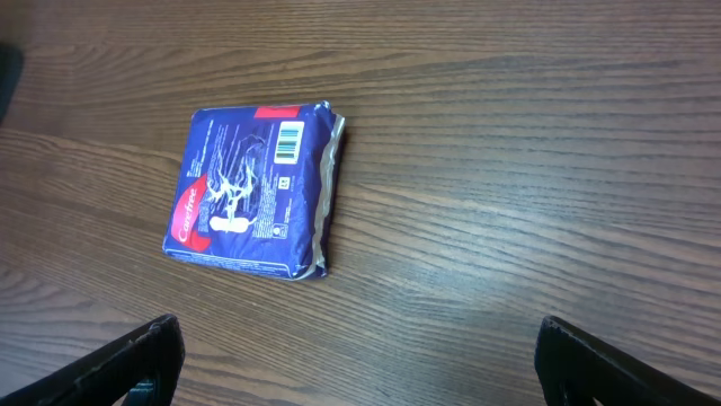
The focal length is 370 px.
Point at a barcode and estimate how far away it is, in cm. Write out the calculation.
Pixel: (291, 128)
Endpoints: (285, 163), (292, 122)
Size in pixels = √((292 − 285)² + (163 − 122)²) = 42 px
Real size ≈ 3.1 cm
Depth = focal length × real size ÷ size in pixels = 370 × 3.1 ÷ 42 = 27.3 cm
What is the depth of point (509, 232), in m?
0.26
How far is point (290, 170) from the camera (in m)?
0.26
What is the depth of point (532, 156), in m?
0.27
